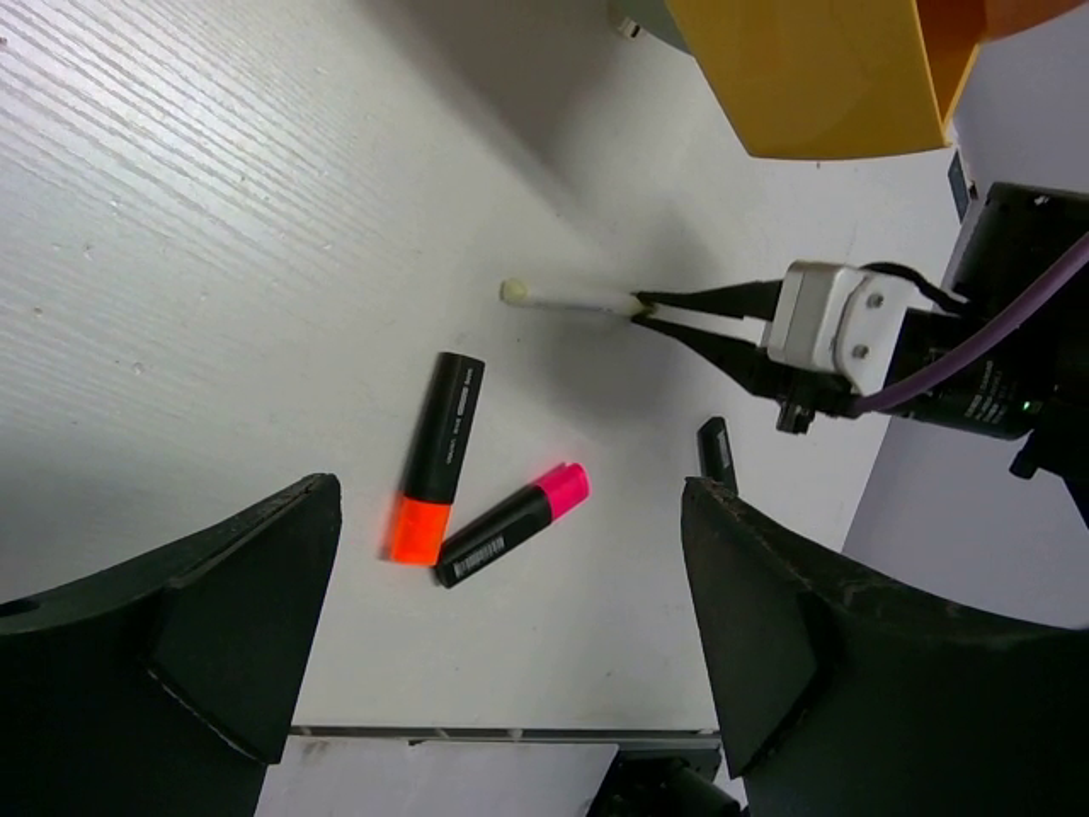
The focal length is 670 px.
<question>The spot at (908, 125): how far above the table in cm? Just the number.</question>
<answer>16.7</answer>
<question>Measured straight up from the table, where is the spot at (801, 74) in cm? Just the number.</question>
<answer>13.6</answer>
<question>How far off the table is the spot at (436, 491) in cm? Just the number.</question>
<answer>1.5</answer>
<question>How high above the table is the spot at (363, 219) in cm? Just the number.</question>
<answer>0.0</answer>
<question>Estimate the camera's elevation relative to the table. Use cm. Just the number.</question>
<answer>26.4</answer>
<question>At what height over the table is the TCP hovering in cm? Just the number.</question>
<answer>16.0</answer>
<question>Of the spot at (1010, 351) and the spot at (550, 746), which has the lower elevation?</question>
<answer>spot at (550, 746)</answer>
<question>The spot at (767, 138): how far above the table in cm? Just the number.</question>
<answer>11.2</answer>
